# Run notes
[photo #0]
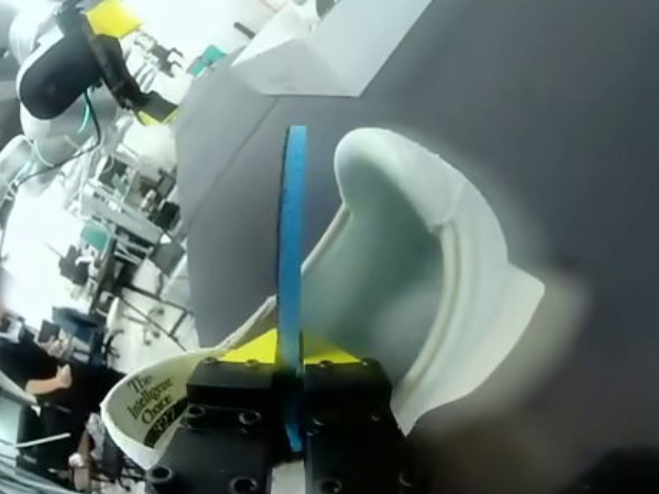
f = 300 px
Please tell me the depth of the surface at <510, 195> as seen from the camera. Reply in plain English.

I'd say 0.5 feet.

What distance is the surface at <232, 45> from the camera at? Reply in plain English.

Close to 12.1 feet.

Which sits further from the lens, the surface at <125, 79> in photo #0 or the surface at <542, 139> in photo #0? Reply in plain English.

The surface at <125, 79> in photo #0, by depth.

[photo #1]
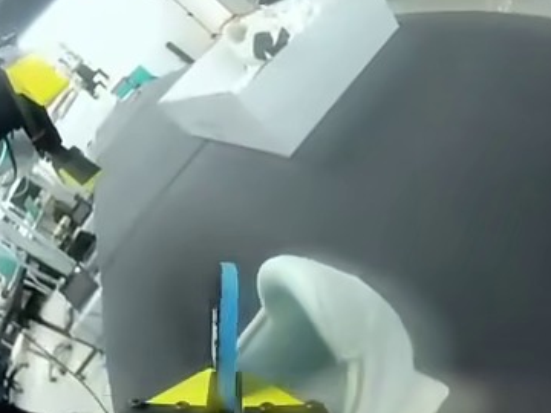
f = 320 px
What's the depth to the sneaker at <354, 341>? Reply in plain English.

Estimated at 0.4 feet.

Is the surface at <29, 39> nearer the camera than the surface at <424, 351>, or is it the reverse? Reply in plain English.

Pretty sure it's the surface at <424, 351>.

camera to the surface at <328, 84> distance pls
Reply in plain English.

The depth is 1.2 feet.

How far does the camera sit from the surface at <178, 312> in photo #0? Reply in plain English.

The surface at <178, 312> in photo #0 sits about 7.0 feet away.

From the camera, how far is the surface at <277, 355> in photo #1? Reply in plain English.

0.4 feet from the camera.

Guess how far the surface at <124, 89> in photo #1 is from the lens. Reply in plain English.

About 9.1 feet from the camera.

